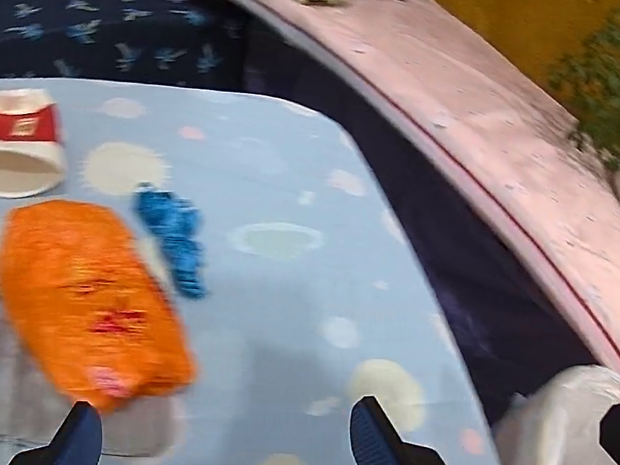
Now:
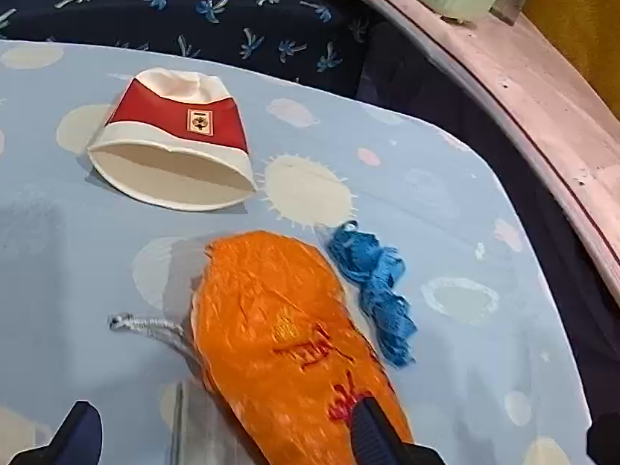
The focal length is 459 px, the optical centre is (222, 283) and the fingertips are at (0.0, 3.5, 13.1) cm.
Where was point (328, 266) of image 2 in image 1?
[120, 221]
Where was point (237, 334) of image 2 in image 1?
[27, 278]
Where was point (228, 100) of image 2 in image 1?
[51, 106]
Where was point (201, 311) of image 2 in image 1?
[0, 264]
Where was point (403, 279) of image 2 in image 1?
[205, 227]
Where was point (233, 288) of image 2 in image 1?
[25, 244]
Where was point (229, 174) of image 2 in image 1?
[39, 162]
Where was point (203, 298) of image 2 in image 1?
[2, 254]
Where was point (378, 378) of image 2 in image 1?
[152, 303]
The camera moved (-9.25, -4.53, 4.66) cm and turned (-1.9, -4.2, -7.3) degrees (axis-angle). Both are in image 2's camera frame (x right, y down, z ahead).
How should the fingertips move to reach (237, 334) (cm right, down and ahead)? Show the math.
Match in image 1: (27, 278)
Lens distortion: too large to triangulate
Depth ≈ 19.5 cm
Right of the camera = (x − centre x) × depth ÷ focal length = (237 − 222) × 19.5 ÷ 459 = 0.6 cm
Down from the camera = (y − centre y) × depth ÷ focal length = (334 − 283) × 19.5 ÷ 459 = 2.2 cm
Offset = (right, down, depth) − fingertips = (0.6, 2.2, 19.5) − (0.0, 3.5, 13.1) = (0.6, -1.3, 6.4) cm
Is that point where the fingertips would close? no
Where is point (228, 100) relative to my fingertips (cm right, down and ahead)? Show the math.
Match in image 1: (51, 106)
Lens distortion: too large to triangulate
Depth ≈ 26.6 cm
Right of the camera ≈ 0.3 cm
Down from the camera ≈ -11.2 cm
Offset = (right, down, depth) − fingertips = (0.3, -11.2, 26.6) − (0.0, 3.5, 13.1) = (0.3, -14.7, 13.5) cm
Is that point where the fingertips would close? no
